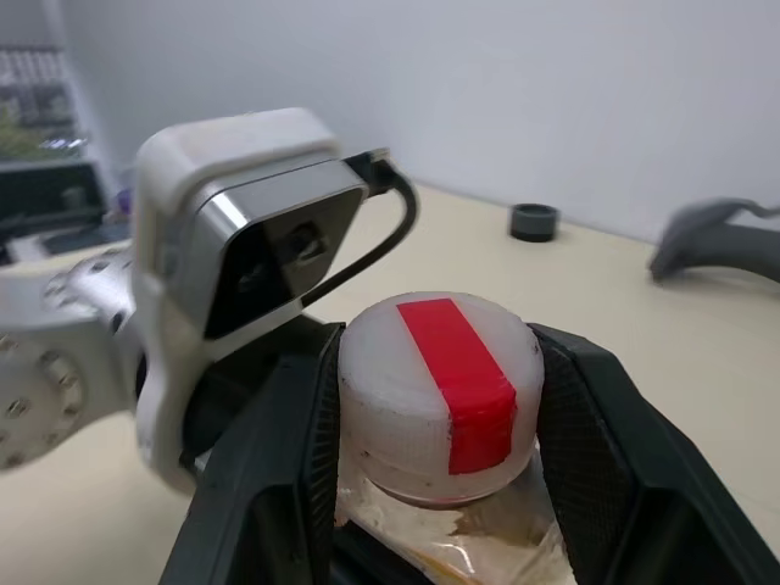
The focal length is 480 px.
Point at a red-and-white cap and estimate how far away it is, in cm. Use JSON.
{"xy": [443, 368], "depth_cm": 8.2}
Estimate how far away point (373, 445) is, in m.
0.084
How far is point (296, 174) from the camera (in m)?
0.111
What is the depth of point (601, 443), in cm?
6.5
